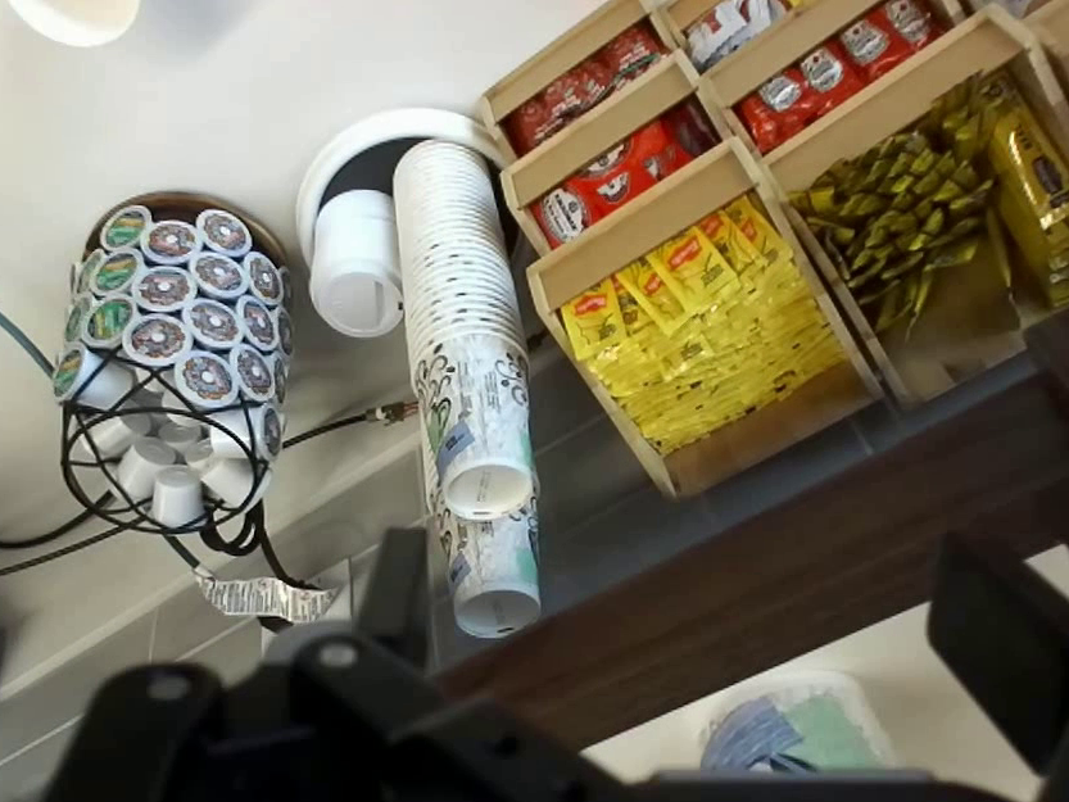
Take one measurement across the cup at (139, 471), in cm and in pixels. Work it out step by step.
Physical size ~ 5.7 cm
Endpoints: (123, 493), (162, 442)
Apparent size = sqrt((162 - 123)**2 + (493 - 442)**2) = 64 px
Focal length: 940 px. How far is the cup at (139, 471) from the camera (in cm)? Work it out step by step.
Distance from the camera = focal length * physical size / apparent size = 940 * 5.7 / 64 = 83.7 cm
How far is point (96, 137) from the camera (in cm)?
81.2
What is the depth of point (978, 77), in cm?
55.7
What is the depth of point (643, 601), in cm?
34.1
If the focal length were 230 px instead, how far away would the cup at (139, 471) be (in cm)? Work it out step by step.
Distance from the camera = focal length * physical size / apparent size = 230 * 5.7 / 64 = 20.5 cm
